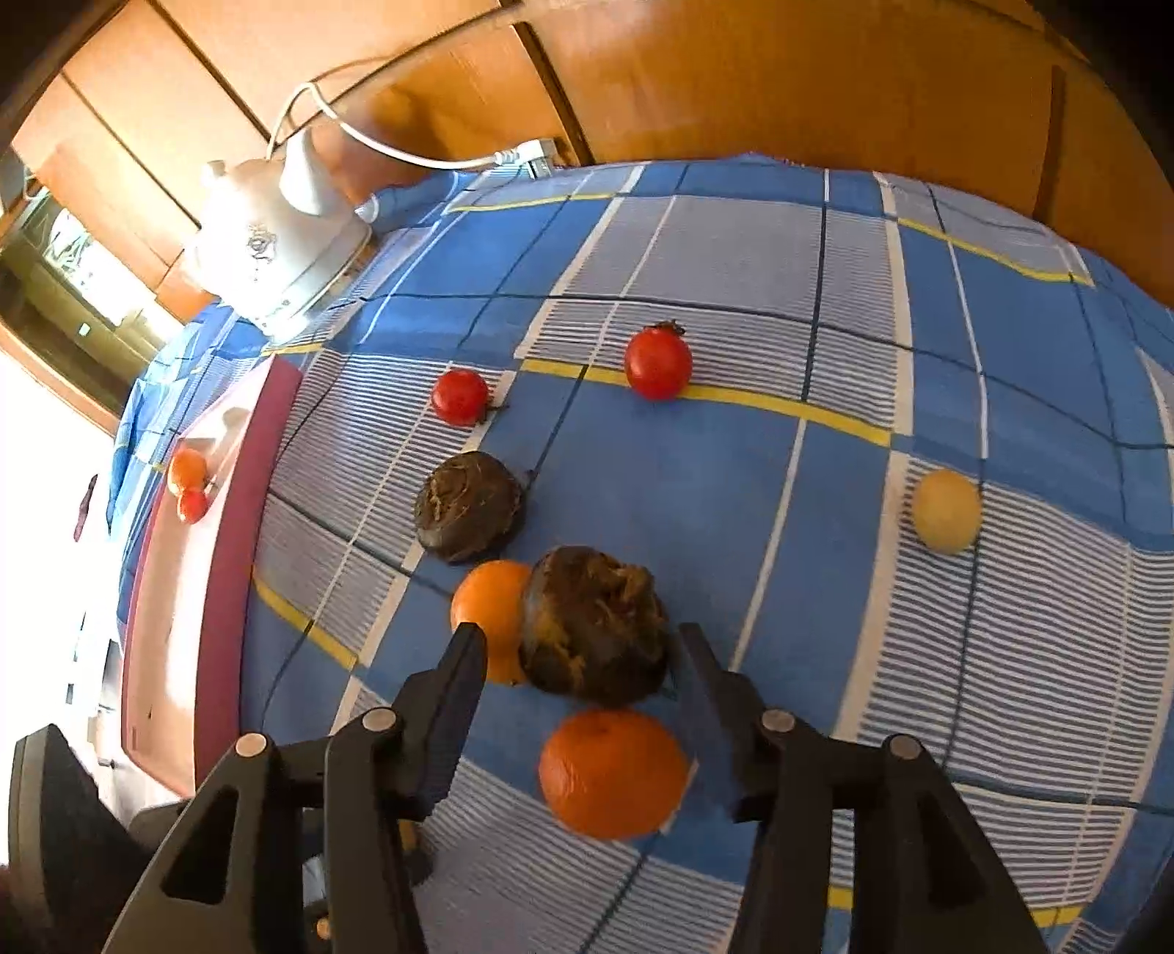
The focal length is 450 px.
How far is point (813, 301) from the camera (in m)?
0.168
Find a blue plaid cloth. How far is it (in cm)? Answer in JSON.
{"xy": [878, 329], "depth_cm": 15.2}
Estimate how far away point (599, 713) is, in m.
0.111
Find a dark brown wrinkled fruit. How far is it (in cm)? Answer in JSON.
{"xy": [593, 614], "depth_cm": 11.3}
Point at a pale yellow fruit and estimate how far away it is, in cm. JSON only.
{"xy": [947, 505], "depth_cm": 10.7}
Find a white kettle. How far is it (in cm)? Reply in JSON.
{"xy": [279, 233], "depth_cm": 25.6}
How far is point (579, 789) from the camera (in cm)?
9.8
